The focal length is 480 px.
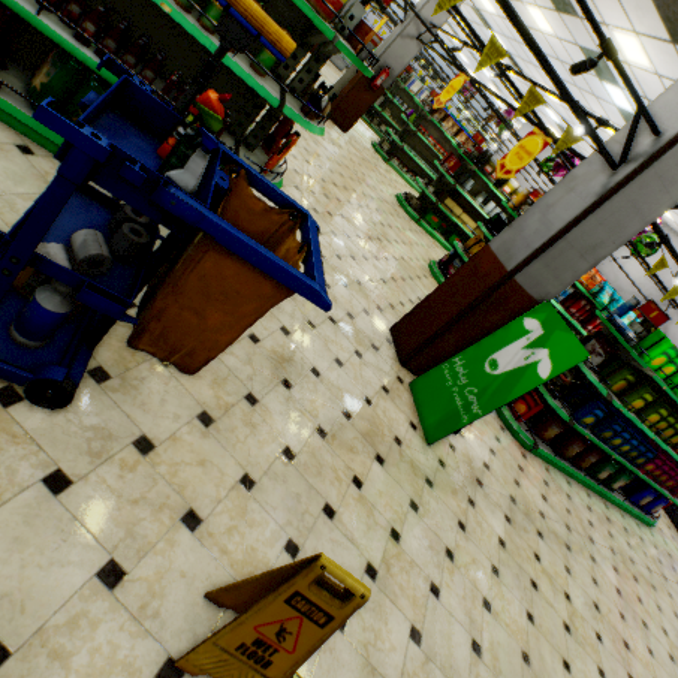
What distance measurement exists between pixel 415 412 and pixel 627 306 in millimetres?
3583

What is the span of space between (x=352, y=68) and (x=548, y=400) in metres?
10.8

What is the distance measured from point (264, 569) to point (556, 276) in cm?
391

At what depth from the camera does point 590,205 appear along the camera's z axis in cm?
434

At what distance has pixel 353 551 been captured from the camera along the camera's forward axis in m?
3.07

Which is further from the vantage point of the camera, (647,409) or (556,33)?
(556,33)

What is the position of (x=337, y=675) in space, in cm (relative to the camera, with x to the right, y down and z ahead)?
(0, 165, 246)

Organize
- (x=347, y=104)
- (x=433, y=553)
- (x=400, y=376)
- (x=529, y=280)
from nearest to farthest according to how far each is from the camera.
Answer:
(x=433, y=553) < (x=529, y=280) < (x=400, y=376) < (x=347, y=104)

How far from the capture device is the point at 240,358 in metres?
3.49

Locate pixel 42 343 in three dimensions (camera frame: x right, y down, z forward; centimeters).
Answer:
(-136, 1, 232)

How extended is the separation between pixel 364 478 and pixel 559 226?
3035mm

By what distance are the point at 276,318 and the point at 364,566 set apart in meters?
2.07

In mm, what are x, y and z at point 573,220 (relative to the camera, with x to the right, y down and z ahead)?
(2266, -1138, 4406)

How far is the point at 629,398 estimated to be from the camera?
20.7 feet

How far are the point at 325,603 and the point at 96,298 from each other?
147 centimetres

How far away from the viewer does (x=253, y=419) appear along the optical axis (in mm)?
3185

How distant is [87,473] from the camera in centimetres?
223

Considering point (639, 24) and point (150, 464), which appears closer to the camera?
point (150, 464)

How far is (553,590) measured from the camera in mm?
4582

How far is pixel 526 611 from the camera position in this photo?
13.2 feet

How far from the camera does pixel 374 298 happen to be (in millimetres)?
6222

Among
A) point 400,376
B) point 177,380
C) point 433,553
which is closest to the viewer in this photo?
point 177,380

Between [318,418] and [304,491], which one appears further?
[318,418]
